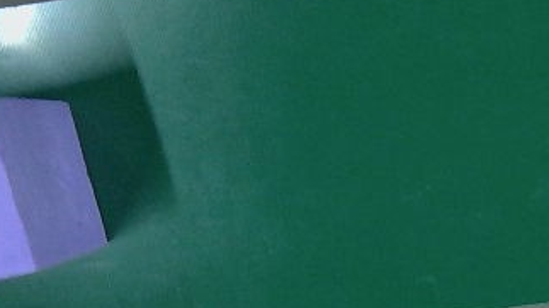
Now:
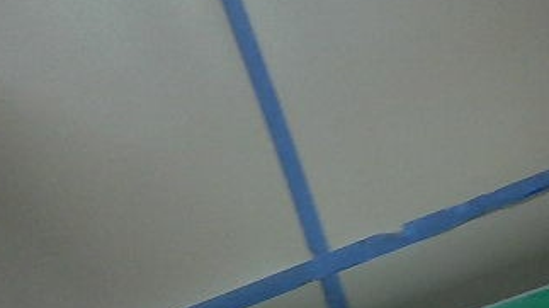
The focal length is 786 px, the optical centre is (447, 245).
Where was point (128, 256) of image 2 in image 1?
out of view
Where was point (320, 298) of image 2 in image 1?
out of view
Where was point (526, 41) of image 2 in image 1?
out of view
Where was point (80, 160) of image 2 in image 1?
out of view
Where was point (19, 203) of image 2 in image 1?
out of view
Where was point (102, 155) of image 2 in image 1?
out of view
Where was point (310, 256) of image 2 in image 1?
out of view
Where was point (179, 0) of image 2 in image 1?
out of view
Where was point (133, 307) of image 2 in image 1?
out of view
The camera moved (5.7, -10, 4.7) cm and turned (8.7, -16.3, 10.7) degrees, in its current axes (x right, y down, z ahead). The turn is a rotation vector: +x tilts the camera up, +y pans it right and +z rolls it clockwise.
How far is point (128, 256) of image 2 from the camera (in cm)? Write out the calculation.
Same point in image 1: out of view, so can't triangulate
Estimated depth ≈ 39.1 cm
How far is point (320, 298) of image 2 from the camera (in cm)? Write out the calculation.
Same point in image 1: out of view, so can't triangulate
Estimated depth ≈ 36.4 cm
